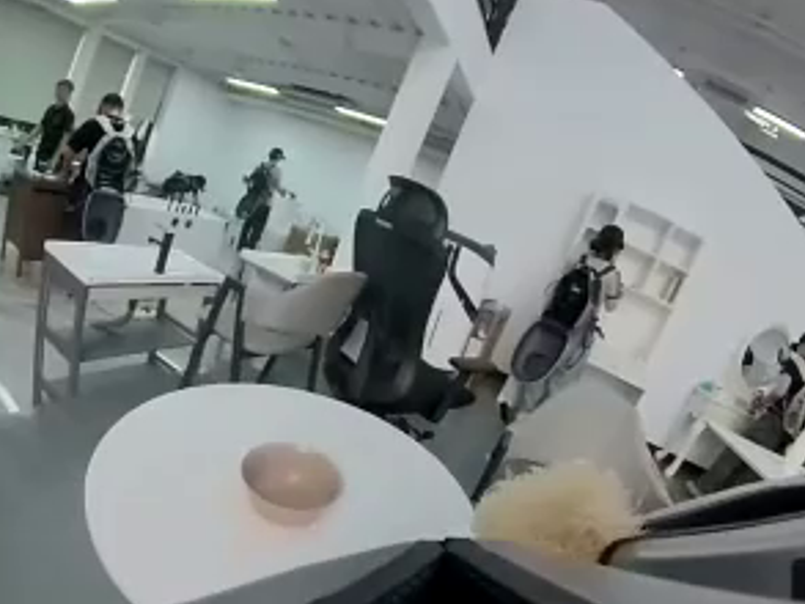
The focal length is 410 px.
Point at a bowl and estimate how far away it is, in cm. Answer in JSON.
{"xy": [295, 484], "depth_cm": 47.3}
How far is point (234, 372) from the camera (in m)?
1.362
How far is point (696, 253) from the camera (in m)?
3.086
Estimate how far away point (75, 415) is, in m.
1.268
